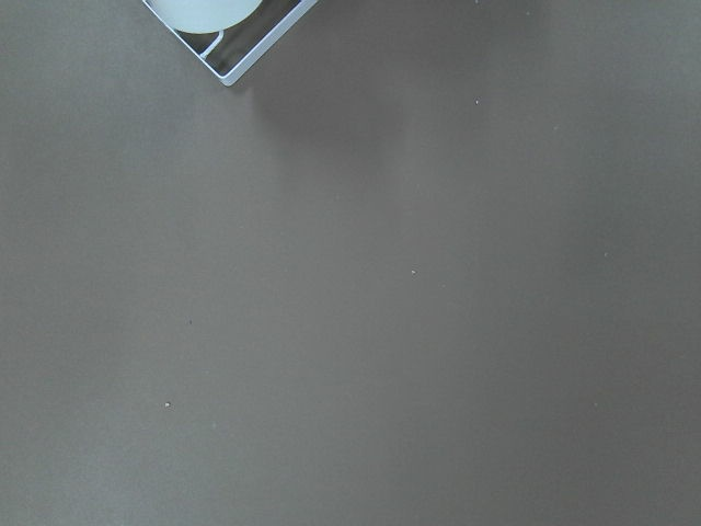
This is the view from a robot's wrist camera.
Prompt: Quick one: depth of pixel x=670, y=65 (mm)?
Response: It's 367 mm away.

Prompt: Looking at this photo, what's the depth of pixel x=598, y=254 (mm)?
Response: Pixel x=598, y=254 sits about 362 mm away.

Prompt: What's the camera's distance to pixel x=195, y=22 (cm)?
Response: Roughly 29.4 cm from the viewpoint.

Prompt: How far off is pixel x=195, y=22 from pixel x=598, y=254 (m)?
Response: It's about 0.305 m.

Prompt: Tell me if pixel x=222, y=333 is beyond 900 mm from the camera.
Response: no

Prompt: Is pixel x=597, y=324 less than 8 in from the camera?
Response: no

